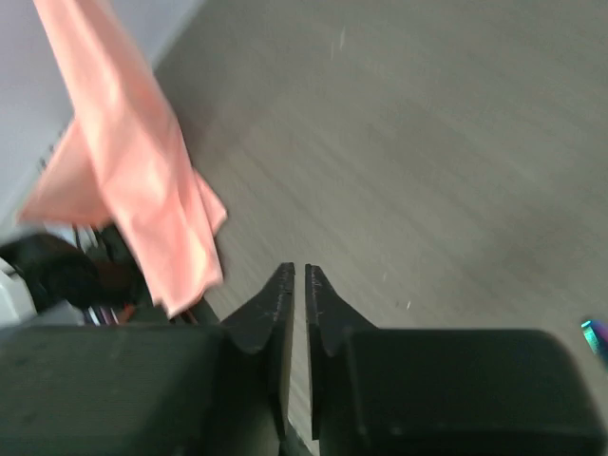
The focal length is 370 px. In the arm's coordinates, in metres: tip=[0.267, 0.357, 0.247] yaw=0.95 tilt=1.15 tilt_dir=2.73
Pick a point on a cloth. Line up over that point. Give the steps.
Cloth: pixel (119, 168)
Going straight down, the gripper lands at: (404, 296)
Gap right in the picture ≈ -0.290 m
Gap up in the picture ≈ 0.141 m
Picture right, in the arm's axes = (cos(yaw), sin(yaw)) = (cos(0.95), sin(0.95)) = (0.582, 0.813)
Picture up, in the arm's axes = (-sin(yaw), cos(yaw)) = (-0.813, 0.582)
Move = gap right * picture right + gap up * picture up = -0.290 * (0.582, 0.813) + 0.141 * (-0.813, 0.582) = (-0.283, -0.154) m
Goal = tip + move = (0.267, 0.357) + (-0.283, -0.154) = (-0.016, 0.203) m
Length of the move = sqrt((-0.283)^2 + (-0.154)^2) = 0.322 m
Already lined up (within 0.02 m)? 0.322 >= 0.02, so no
